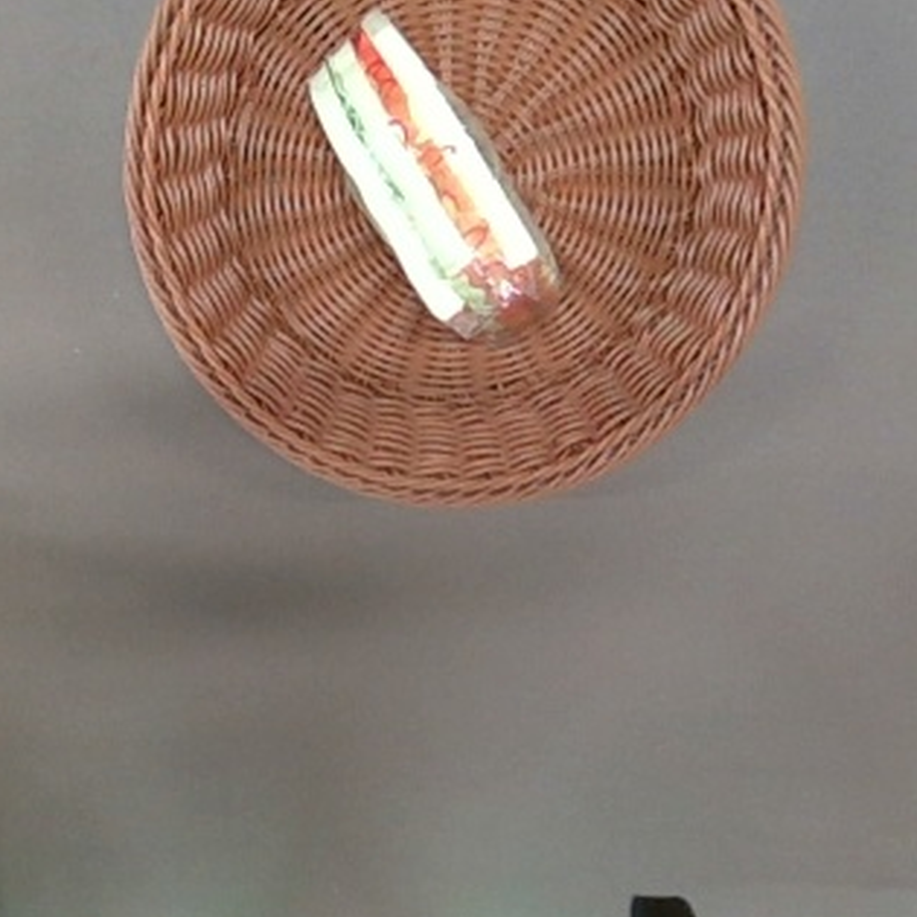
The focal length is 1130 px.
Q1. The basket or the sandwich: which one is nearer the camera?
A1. sandwich

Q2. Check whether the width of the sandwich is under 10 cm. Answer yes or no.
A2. Yes

